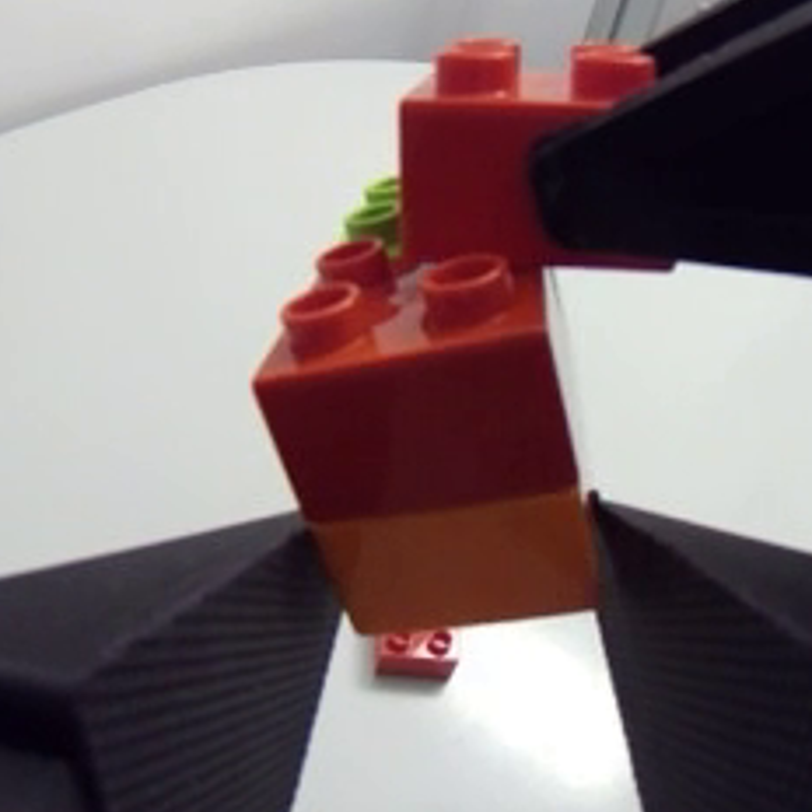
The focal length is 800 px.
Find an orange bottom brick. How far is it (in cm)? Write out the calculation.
Pixel: (488, 561)
Edge pixels: (333, 582), (594, 547)
Apparent size = sqrt((594 - 333)**2 + (582 - 547)**2) = 263 px
Physical size ~ 3.3 cm
Depth = focal length * physical size / apparent size = 800 * 3.3 / 263 = 10.0 cm
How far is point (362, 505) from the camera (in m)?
0.091
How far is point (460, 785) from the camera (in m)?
0.268
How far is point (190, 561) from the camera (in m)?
0.071
